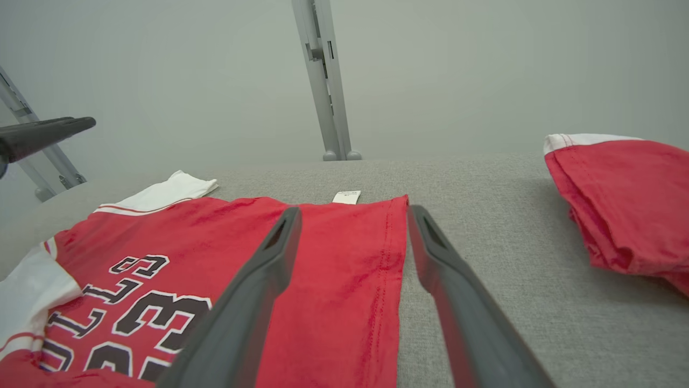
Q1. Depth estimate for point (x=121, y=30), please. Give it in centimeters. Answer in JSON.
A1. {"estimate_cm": 65.3}

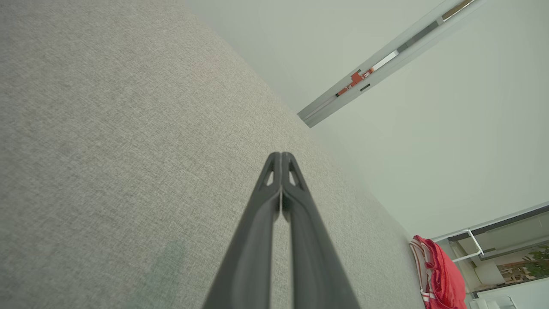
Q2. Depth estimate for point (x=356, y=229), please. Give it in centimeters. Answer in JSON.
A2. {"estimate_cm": 35.7}

